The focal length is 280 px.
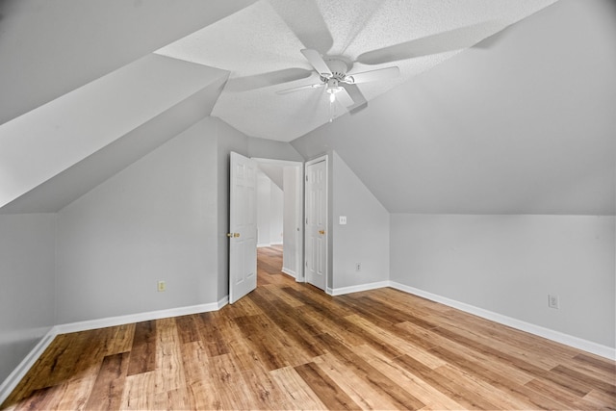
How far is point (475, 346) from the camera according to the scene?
2.60m

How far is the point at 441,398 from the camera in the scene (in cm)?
186

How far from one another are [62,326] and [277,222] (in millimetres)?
6809

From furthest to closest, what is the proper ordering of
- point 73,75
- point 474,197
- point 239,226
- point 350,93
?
point 239,226
point 474,197
point 350,93
point 73,75

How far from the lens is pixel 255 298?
3.96m

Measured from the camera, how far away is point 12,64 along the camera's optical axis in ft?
3.58

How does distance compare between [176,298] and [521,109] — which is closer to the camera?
[521,109]

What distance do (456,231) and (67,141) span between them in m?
4.09

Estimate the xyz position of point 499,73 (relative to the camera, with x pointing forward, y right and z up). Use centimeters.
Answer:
(205, 141, 97)

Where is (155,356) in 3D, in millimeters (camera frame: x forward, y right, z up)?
(2406, -1318, -1306)

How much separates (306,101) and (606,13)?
7.41 ft

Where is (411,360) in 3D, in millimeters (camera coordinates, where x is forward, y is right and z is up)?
(2340, 869, -1302)

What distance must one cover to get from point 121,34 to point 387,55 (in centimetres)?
177

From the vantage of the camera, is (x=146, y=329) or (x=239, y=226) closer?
(x=146, y=329)

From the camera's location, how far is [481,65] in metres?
2.10

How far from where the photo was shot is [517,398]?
188cm

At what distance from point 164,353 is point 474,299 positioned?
345cm

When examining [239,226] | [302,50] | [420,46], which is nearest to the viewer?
[302,50]

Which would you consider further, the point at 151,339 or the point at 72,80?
the point at 151,339

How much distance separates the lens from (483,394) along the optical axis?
1.92 meters

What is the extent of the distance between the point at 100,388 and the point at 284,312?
6.18 ft

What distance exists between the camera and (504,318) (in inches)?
122

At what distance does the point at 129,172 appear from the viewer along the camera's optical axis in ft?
10.2
